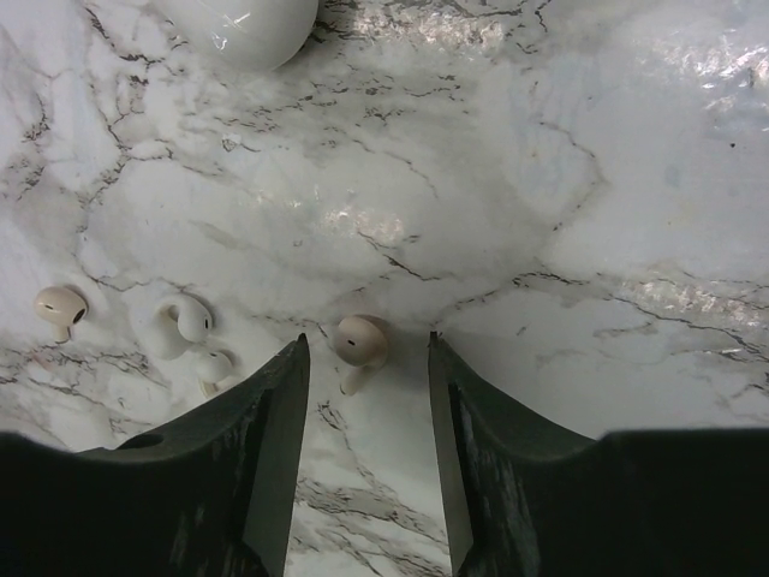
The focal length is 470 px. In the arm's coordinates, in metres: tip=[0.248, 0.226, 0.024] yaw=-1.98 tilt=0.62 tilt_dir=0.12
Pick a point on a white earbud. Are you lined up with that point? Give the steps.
White earbud: pixel (362, 345)
Going straight down, the gripper lands at: (368, 353)
Error right in the image ≈ -0.001 m
Error up in the image ≈ 0.003 m
Image right, in the arm's axes = (cos(yaw), sin(yaw)) = (cos(-1.98), sin(-1.98)) = (-0.398, -0.917)
Image up, in the arm's axes = (-sin(yaw), cos(yaw)) = (0.917, -0.398)
Move = error right × image right + error up × image up = -0.001 × (-0.398, -0.917) + 0.003 × (0.917, -0.398) = (0.003, 0.000) m
New position = tip + move = (0.248, 0.226) + (0.003, 0.000) = (0.251, 0.226) m
Distance to move = √(0.003² + 0.000²) = 0.003 m
Lined up (within 0.02 m)? 0.003 < 0.02, so yes
